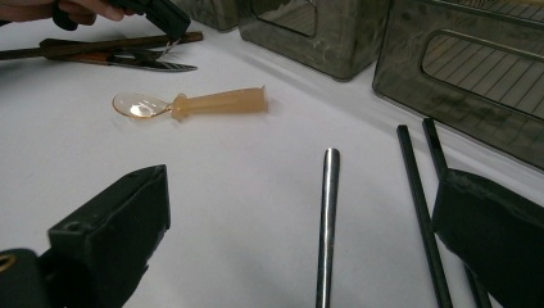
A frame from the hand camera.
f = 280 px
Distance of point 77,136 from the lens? 0.233 m
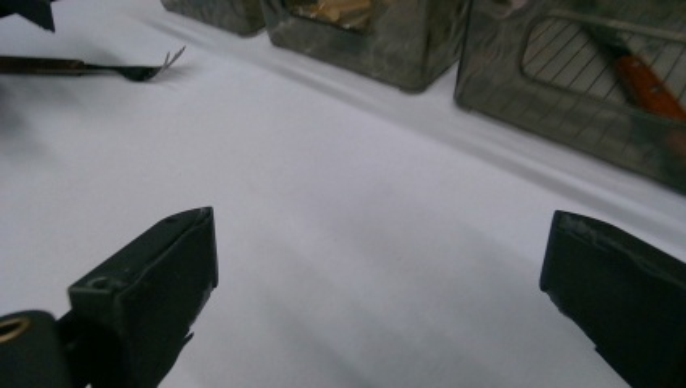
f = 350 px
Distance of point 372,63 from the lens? 0.231 m
